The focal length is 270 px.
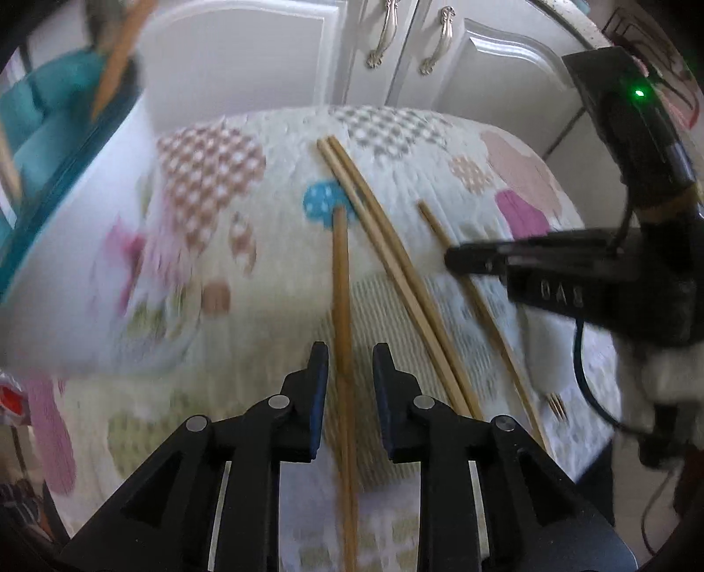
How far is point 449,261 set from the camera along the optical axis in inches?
6.49

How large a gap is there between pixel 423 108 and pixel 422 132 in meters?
0.14

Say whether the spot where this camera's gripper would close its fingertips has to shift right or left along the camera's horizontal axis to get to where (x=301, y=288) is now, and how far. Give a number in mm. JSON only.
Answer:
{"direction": "left", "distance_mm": 26}

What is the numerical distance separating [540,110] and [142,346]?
604mm

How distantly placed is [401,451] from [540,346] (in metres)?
0.16

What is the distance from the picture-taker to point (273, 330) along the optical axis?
13.8cm

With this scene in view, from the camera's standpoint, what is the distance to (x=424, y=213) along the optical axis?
18.6 cm

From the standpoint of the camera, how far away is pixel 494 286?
17.2cm

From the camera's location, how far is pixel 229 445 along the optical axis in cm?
6.3

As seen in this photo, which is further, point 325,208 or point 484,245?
point 325,208

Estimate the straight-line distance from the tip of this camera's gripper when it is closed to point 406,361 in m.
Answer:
0.04

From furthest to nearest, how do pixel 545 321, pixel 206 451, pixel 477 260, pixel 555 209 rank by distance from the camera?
1. pixel 555 209
2. pixel 545 321
3. pixel 477 260
4. pixel 206 451

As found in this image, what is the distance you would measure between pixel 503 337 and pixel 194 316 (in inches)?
7.40

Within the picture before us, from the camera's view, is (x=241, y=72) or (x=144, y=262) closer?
(x=144, y=262)

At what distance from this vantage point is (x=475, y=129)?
0.837 ft

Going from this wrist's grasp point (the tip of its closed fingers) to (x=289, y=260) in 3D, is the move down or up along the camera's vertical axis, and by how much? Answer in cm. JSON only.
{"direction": "up", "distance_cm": 5.1}

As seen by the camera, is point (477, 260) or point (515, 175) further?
point (515, 175)

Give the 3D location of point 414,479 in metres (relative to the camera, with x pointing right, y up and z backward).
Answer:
(0.036, -0.103, -0.116)

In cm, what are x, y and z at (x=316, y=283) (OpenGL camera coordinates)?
(-1.8, 0.2, -15.2)

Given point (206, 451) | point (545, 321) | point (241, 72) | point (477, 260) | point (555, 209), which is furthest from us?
point (555, 209)

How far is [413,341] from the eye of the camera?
0.483 feet

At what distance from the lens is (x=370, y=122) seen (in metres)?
0.22

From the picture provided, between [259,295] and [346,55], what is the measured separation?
28.1 centimetres

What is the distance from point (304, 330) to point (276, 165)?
0.406 ft

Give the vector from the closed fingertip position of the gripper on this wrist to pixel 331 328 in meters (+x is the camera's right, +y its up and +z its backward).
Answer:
(-0.009, 0.013, -0.012)

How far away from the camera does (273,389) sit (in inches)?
4.95

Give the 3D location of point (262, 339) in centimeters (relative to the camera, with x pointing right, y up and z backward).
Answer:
(-4.5, -2.7, -13.5)
